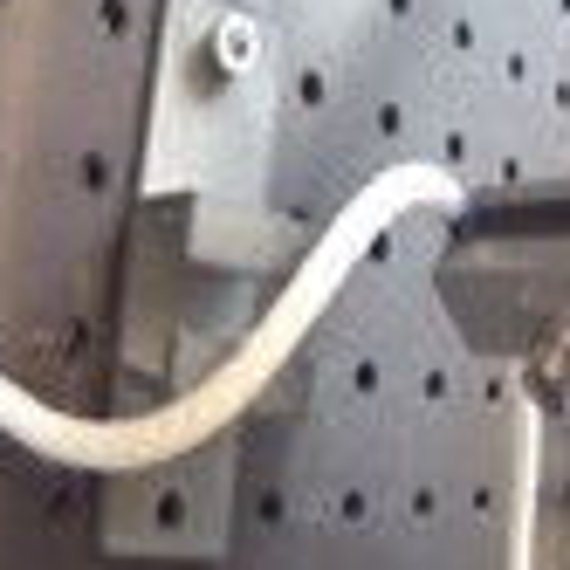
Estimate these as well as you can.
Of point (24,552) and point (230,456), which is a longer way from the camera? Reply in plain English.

Comparing point (24,552) with point (230,456), the object at greater depth is point (230,456).

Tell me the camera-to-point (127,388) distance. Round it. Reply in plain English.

The camera sees point (127,388) at a depth of 0.14 m.

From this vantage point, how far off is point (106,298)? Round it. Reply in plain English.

In this image, the depth of point (106,298) is roughly 0.14 m.

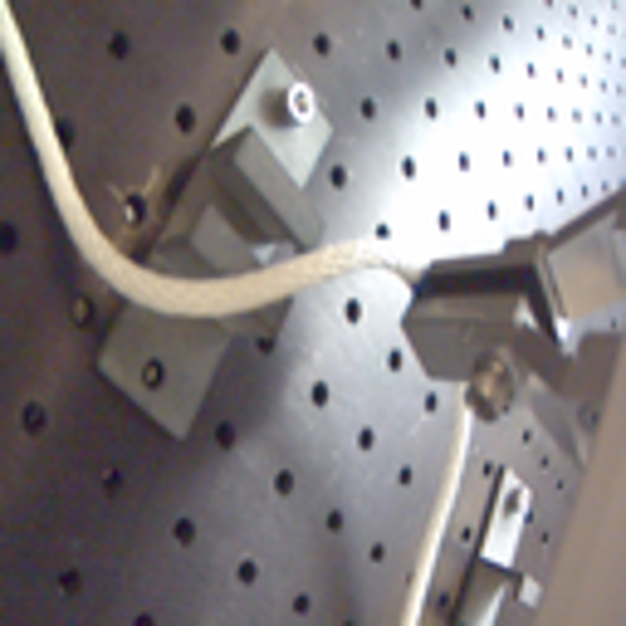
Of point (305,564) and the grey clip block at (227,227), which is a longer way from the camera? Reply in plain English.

Comparing point (305,564) with the grey clip block at (227,227), the object at greater depth is point (305,564).

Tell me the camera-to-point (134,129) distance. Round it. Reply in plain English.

The camera sees point (134,129) at a depth of 0.13 m.

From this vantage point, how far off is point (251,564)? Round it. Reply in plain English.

In this image, the depth of point (251,564) is roughly 0.16 m.

